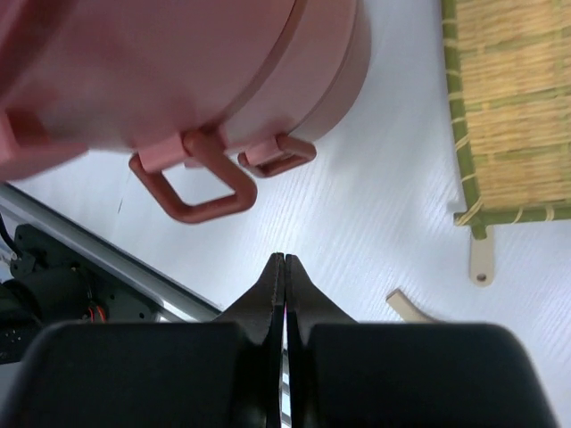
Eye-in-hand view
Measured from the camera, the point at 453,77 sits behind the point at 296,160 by three centimetres.
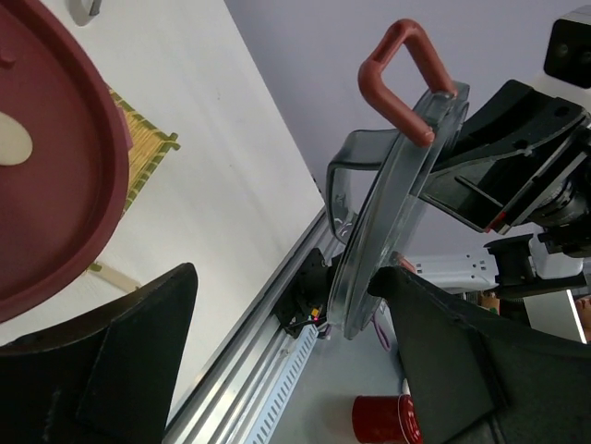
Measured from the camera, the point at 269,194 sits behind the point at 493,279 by ten centimetres.
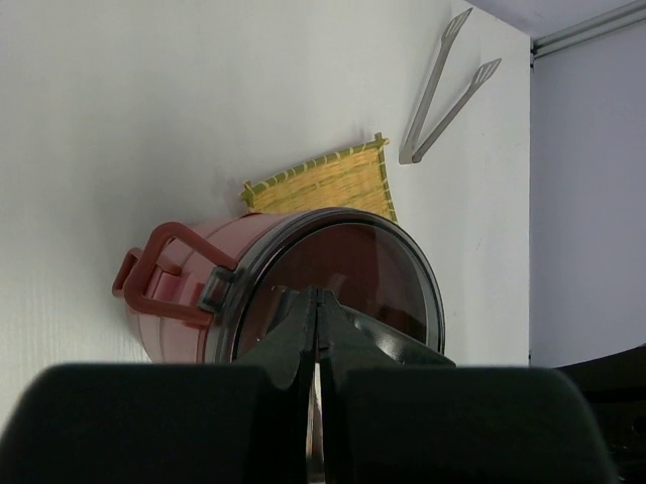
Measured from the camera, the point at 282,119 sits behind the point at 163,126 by seven centimetres.
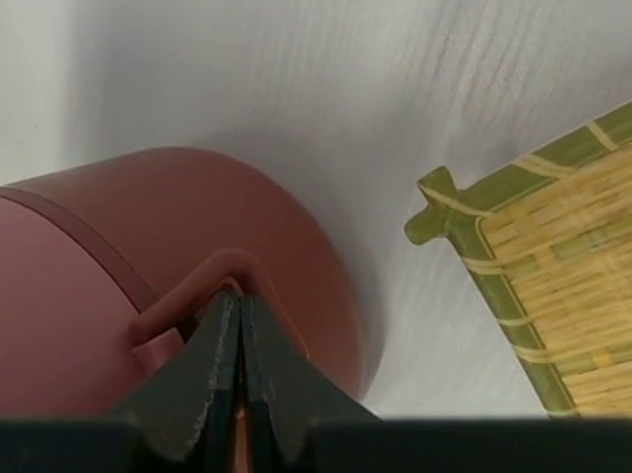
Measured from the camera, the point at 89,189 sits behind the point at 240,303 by four centimetres.
